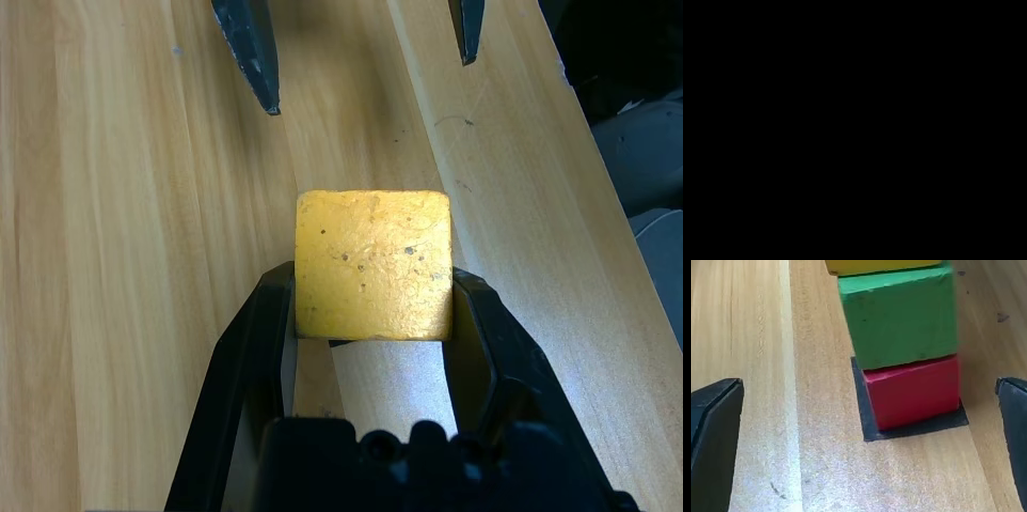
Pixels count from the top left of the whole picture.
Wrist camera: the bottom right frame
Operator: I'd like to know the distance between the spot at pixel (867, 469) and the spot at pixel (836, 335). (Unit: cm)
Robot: 8.7
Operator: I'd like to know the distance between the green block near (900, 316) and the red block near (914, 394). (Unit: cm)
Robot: 4.7
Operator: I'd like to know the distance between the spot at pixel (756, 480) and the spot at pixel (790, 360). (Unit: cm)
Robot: 7.4
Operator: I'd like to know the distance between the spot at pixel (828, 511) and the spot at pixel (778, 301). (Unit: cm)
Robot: 14.5
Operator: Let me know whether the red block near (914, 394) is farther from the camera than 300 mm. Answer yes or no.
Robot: no
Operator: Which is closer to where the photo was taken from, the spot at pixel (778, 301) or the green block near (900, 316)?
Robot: green block near (900, 316)
